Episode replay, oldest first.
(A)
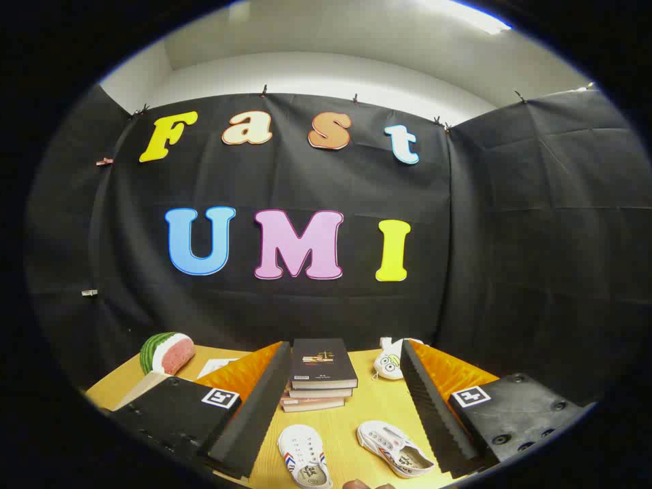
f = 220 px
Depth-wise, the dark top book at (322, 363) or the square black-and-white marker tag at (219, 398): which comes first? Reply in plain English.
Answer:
Of the dark top book at (322, 363) and the square black-and-white marker tag at (219, 398), the lower depth value goes to the square black-and-white marker tag.
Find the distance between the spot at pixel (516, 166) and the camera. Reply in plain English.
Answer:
The camera is separated from the spot at pixel (516, 166) by 68.5 cm.
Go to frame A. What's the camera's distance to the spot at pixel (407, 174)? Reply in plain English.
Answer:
The spot at pixel (407, 174) has a depth from the camera of 98.0 cm.
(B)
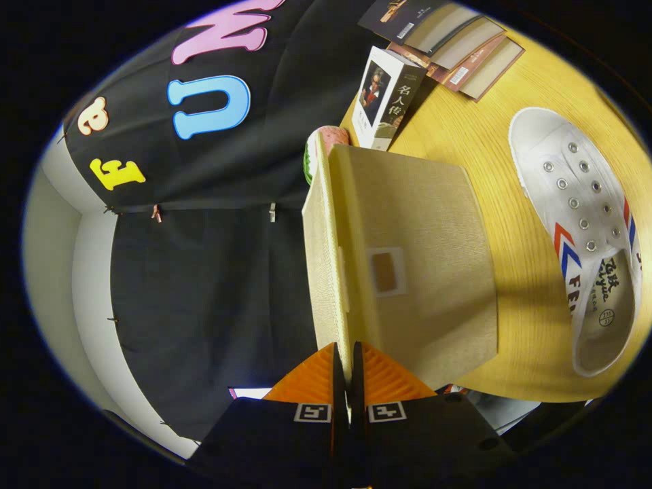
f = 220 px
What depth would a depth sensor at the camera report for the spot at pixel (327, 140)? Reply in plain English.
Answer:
The spot at pixel (327, 140) lies at roughly 53.5 cm from the camera.
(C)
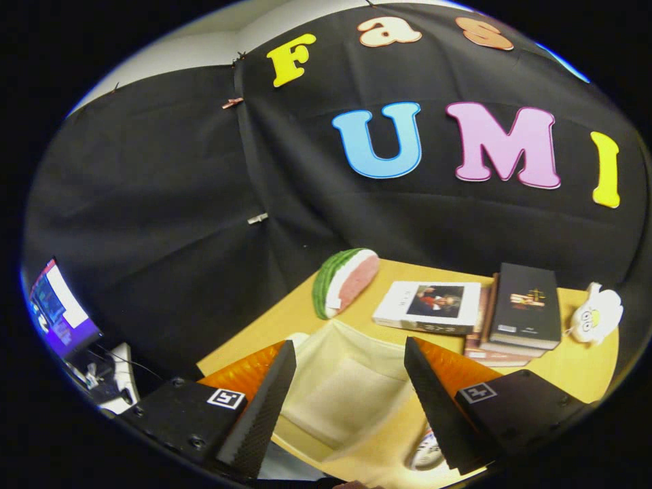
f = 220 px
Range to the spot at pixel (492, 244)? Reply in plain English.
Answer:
As far as I can tell, the spot at pixel (492, 244) is 61.7 cm from the camera.
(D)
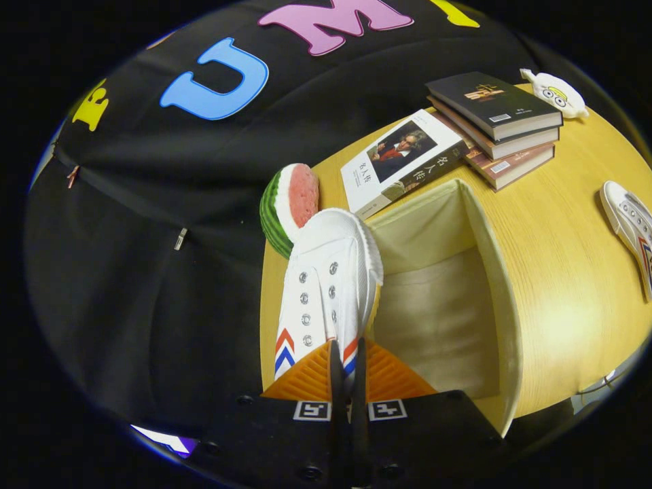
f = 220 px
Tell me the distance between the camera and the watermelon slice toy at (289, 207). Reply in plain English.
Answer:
The camera sees the watermelon slice toy at (289, 207) at a depth of 45.3 cm.
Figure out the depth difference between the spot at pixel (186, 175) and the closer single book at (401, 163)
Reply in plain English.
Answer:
From the viewpoint, the spot at pixel (186, 175) is farther than the single book at (401, 163) by approximately 31.9 cm.
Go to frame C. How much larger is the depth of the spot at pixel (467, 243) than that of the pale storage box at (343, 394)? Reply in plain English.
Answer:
From the viewpoint, the spot at pixel (467, 243) is farther than the pale storage box at (343, 394) by approximately 30.9 cm.
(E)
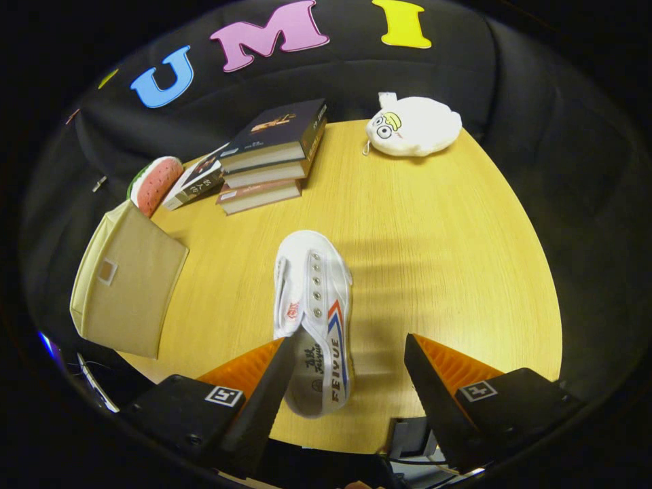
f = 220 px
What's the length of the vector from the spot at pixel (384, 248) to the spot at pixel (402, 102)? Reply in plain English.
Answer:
The actual distance between the spot at pixel (384, 248) and the spot at pixel (402, 102) is close to 34.6 cm.
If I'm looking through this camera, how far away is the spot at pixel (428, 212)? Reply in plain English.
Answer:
The distance between the lens and the spot at pixel (428, 212) is 30.3 cm.
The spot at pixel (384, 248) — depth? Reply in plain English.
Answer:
The photo places the spot at pixel (384, 248) at a depth of 28.8 cm.
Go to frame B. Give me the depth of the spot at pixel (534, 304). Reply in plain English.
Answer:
The depth of the spot at pixel (534, 304) is 14.8 cm.
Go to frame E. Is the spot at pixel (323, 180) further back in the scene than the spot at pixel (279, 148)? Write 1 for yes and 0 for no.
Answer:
1
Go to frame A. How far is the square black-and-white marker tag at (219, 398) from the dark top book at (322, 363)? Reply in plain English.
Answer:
The square black-and-white marker tag at (219, 398) and the dark top book at (322, 363) are 52.0 cm apart.
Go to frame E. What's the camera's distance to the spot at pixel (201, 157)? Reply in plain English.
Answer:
The distance from the camera to the spot at pixel (201, 157) is 70.7 cm.
